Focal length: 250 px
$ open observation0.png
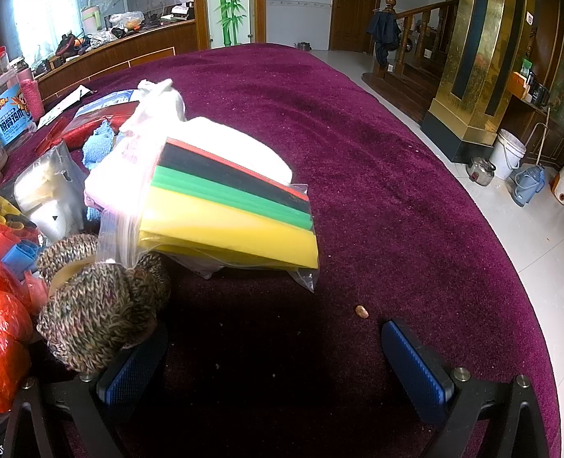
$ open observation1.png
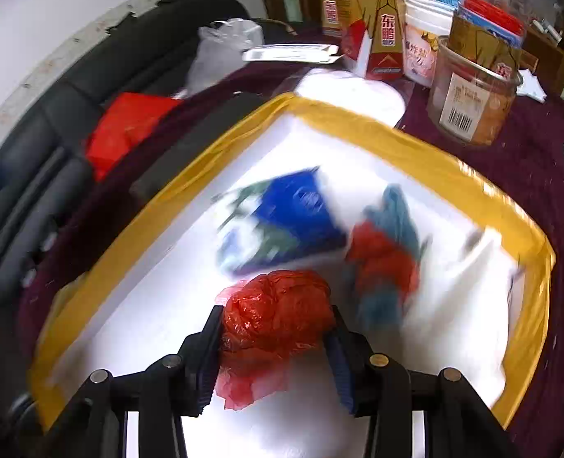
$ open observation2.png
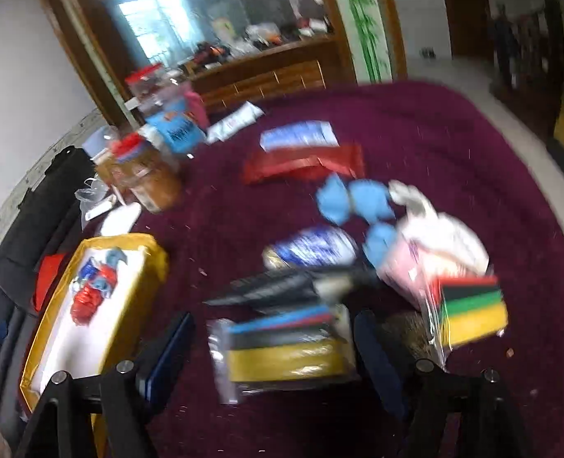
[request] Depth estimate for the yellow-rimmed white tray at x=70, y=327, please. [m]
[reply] 0.28 m
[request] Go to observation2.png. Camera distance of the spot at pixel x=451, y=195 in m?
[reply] 0.26 m
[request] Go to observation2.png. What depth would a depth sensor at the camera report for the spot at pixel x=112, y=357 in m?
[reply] 0.20 m
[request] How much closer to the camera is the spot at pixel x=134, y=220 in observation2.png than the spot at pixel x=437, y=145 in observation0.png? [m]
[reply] 1.27 m
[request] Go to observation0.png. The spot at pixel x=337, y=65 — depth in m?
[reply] 2.96 m
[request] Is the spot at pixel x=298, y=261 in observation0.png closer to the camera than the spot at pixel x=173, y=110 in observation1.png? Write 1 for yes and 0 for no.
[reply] 1
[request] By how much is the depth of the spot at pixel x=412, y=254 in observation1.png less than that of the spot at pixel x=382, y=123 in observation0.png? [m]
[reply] 0.12 m
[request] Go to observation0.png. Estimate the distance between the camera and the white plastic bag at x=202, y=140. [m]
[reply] 0.11 m
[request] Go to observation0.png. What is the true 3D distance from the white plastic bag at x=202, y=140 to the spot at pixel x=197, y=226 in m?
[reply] 0.05 m
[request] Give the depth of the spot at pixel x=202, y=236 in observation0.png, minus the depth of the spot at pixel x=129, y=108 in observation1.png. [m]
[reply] -0.51 m
